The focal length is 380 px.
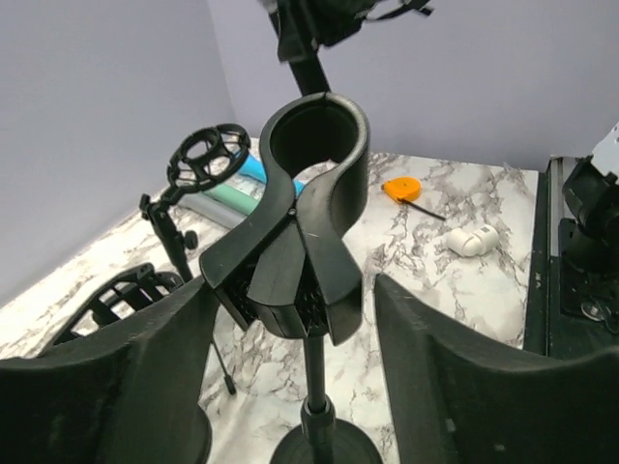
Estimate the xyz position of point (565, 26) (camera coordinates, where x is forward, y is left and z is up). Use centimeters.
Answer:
(60.1, -40.6, 33.7)

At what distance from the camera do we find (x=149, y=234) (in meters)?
0.69

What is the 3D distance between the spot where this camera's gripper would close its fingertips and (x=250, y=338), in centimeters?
36.3

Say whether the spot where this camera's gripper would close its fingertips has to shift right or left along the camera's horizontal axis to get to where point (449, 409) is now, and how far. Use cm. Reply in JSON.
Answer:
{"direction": "right", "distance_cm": 3.2}

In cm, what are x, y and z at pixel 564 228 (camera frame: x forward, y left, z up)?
(56.6, -38.1, 1.2)

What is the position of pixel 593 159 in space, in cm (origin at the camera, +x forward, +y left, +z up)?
(43.4, -32.6, 9.0)

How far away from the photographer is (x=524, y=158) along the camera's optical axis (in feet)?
2.47

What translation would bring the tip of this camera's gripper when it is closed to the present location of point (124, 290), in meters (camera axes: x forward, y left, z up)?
(0.126, 0.131, -0.021)

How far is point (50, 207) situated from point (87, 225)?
0.07 m

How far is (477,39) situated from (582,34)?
0.16m

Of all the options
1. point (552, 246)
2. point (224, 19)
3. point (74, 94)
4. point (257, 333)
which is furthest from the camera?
point (224, 19)

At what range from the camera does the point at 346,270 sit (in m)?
0.12

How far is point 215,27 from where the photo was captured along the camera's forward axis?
87.1 centimetres

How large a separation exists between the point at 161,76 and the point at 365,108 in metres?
0.43

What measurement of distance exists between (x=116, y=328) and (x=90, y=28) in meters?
0.72

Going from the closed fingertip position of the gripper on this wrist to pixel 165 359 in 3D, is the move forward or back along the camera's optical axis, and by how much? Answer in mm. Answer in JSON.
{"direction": "back", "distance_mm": 53}

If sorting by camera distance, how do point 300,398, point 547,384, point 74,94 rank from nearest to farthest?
point 547,384
point 300,398
point 74,94

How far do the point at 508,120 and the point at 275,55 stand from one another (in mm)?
513

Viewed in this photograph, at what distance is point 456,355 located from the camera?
0.07 meters

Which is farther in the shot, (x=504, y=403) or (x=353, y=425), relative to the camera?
(x=353, y=425)

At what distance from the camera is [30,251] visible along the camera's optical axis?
612mm

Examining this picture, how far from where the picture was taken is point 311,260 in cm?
12.8

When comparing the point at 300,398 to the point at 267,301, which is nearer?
the point at 267,301

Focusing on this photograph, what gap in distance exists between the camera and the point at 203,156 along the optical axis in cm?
40.7

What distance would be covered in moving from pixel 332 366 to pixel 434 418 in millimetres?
383

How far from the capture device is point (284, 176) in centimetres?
15.3

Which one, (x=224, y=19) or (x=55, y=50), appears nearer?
(x=55, y=50)
